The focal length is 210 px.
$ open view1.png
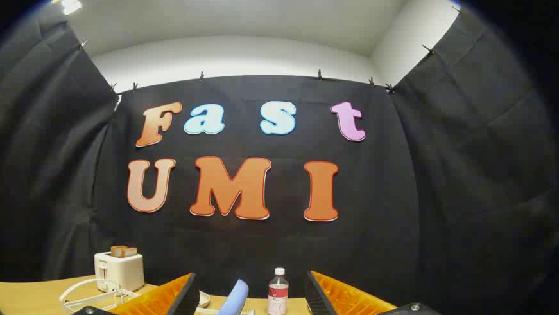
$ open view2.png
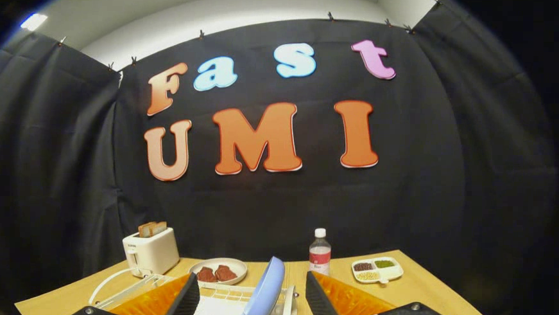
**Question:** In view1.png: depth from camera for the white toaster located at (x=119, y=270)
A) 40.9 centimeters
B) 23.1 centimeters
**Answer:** A)

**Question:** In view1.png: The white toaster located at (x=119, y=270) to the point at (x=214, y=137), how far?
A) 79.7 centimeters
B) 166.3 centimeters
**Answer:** A)

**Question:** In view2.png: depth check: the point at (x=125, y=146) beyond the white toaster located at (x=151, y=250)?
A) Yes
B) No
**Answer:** A)

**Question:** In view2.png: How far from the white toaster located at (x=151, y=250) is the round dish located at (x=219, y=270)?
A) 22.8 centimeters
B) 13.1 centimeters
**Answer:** A)

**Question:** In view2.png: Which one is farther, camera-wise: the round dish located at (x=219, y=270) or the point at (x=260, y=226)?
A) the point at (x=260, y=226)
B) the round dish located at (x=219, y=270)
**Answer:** A)

